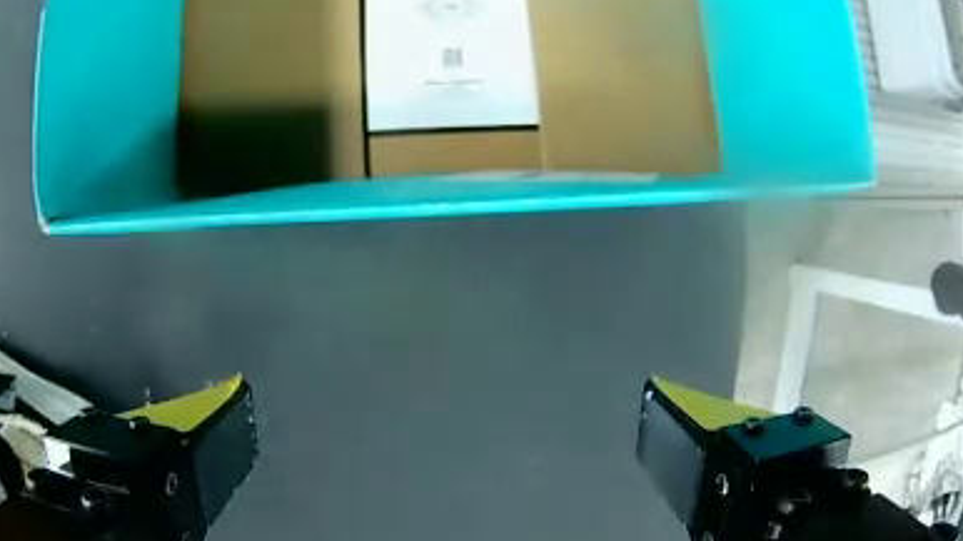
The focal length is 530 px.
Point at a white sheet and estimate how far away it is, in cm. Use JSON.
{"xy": [452, 26], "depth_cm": 34.6}
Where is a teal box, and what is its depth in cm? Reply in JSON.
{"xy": [98, 41], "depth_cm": 23.7}
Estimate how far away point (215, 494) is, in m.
0.088
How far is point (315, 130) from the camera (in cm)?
34.6
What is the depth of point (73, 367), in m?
0.345
